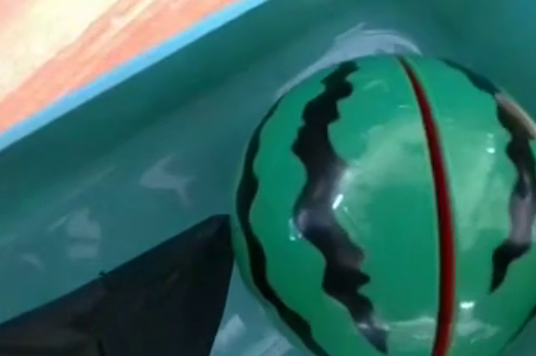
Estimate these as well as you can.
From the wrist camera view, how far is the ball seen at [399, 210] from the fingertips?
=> 1.3in.
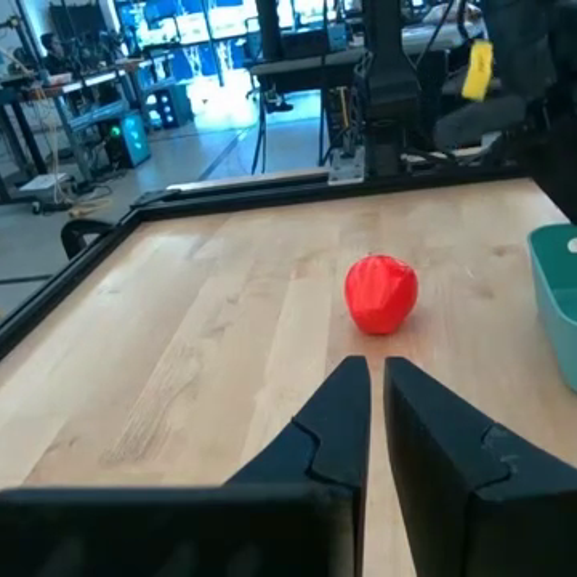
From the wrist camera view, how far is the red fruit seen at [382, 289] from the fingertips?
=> 11.7in.
